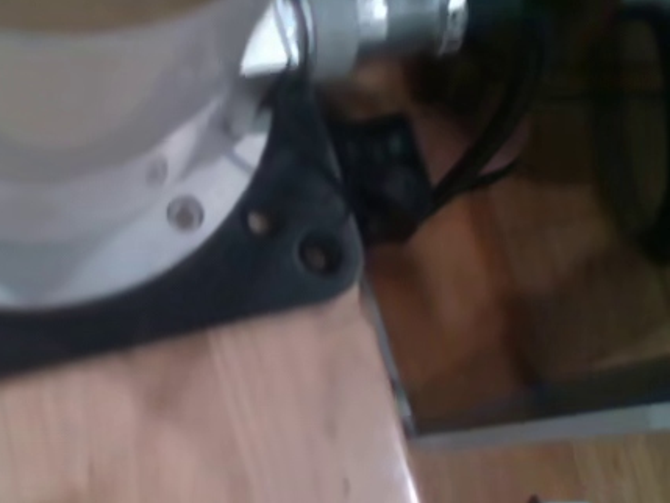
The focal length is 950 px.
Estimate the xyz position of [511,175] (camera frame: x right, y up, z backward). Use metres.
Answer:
(0.210, 0.090, -1.159)

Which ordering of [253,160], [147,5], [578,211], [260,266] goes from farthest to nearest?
[578,211]
[260,266]
[253,160]
[147,5]

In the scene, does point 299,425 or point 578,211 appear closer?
point 299,425

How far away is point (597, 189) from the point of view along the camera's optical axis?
119.1cm

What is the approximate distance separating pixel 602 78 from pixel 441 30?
106.3cm

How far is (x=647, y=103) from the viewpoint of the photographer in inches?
48.90

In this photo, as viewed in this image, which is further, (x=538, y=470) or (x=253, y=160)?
(x=538, y=470)

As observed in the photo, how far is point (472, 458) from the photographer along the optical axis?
106.4cm

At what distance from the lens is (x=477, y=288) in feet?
3.651

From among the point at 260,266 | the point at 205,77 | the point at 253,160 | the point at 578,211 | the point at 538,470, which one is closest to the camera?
the point at 205,77

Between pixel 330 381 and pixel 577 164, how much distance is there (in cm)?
100.1

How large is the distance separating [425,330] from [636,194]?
0.334 metres

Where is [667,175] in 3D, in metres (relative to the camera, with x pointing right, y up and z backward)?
(0.393, 0.089, -1.171)

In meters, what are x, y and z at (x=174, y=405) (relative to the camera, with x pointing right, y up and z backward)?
(-0.039, -0.038, -0.230)

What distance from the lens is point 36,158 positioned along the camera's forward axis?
5.10 inches

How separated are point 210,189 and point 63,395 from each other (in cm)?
6.8

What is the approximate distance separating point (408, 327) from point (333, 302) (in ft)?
2.733

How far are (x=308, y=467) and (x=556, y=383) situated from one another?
2.937ft

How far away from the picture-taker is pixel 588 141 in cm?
120.3

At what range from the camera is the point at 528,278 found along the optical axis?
1.136 metres

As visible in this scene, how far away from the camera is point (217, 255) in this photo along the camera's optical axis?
0.732 feet

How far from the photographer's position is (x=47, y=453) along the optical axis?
21.8cm

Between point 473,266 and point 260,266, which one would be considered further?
point 473,266
